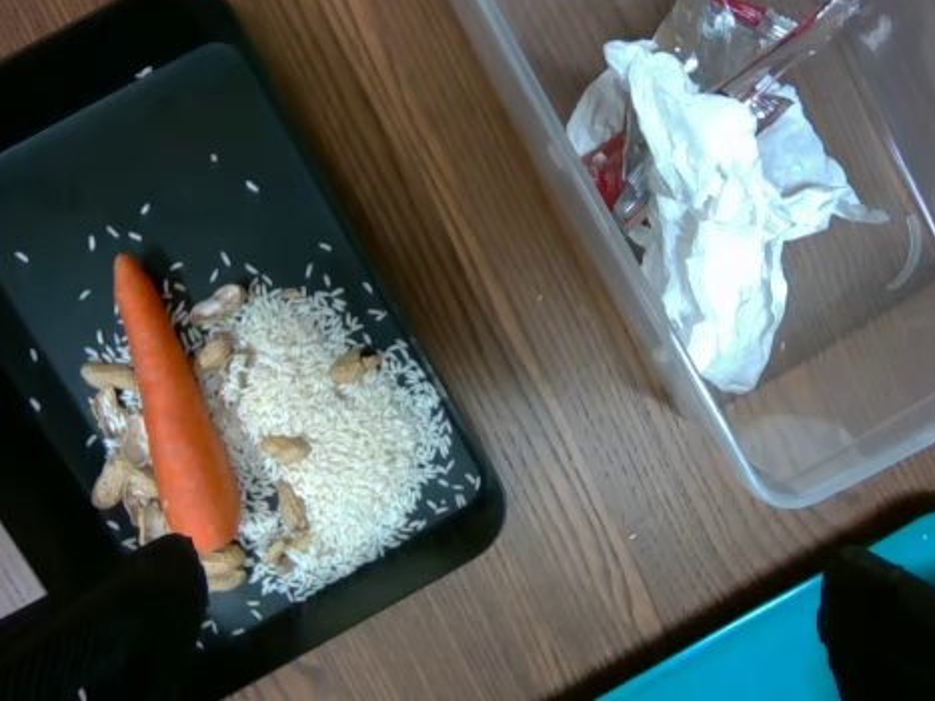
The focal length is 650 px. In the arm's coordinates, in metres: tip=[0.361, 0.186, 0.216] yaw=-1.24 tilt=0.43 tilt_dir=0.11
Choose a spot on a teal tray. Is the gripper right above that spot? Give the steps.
Teal tray: at (759, 659)
Going straight down, the gripper lands at: (464, 393)
Gap right in the picture ≈ 0.152 m
Gap up in the picture ≈ -0.137 m
Picture right, in the arm's axes = (cos(yaw), sin(yaw)) = (cos(-1.24), sin(-1.24)) = (0.325, -0.946)
Picture up, in the arm's axes = (-sin(yaw), cos(yaw)) = (0.946, 0.325)
Move = gap right × picture right + gap up × picture up = 0.152 × (0.325, -0.946) + (-0.137) × (0.946, 0.325) = (-0.080, -0.188) m
Goal = tip + move = (0.361, 0.186) + (-0.080, -0.188) = (0.281, -0.002) m
Length of the move = √((-0.080)² + (-0.188)²) = 0.204 m
Lined up (within 0.02 m)? 0.204 ≥ 0.02, so no
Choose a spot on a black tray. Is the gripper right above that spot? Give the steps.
Black tray: at (25, 161)
Going straight down, the gripper lands at: (464, 393)
Gap right in the picture ≈ -0.200 m
Gap up in the picture ≈ 0.106 m
Picture right, in the arm's axes = (cos(yaw), sin(yaw)) = (cos(-1.24), sin(-1.24)) = (0.325, -0.946)
Picture up, in the arm's axes = (-sin(yaw), cos(yaw)) = (0.946, 0.325)
Move = gap right × picture right + gap up × picture up = -0.200 × (0.325, -0.946) + 0.106 × (0.946, 0.325) = (0.035, 0.224) m
Goal = tip + move = (0.361, 0.186) + (0.035, 0.224) = (0.396, 0.410) m
Length of the move = √(0.035² + 0.224²) = 0.227 m
Lined up (within 0.02 m)? 0.227 ≥ 0.02, so no
